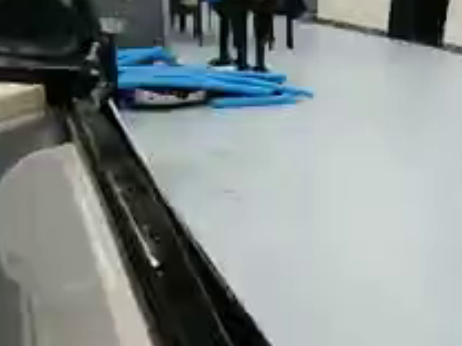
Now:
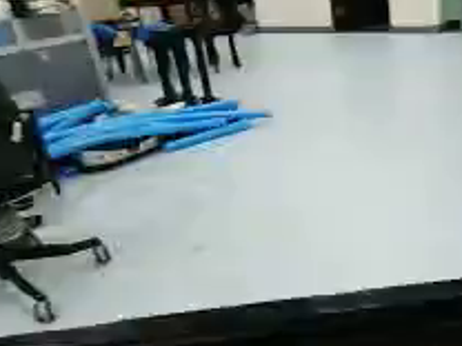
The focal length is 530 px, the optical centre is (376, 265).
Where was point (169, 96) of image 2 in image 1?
[224, 59]
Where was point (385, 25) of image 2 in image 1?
[437, 41]
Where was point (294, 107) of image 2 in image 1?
[338, 95]
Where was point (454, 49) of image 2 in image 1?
out of view
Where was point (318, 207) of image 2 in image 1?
[341, 181]
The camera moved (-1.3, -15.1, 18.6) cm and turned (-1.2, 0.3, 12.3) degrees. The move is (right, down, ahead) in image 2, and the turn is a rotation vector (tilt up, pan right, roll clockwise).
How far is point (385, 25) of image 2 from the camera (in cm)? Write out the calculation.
Match in image 1: (437, 41)
Lens distortion: small
With the camera's turn undone = (437, 41) rotated by (1.2, -0.3, -12.3) degrees = (384, 20)
Parallax in y = 20 - 25 = -5 px, too small to triangulate
Depth: about 661.6 cm
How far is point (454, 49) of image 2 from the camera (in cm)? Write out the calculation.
Match in image 1: out of view, so can't triangulate
Depth: about 544.5 cm
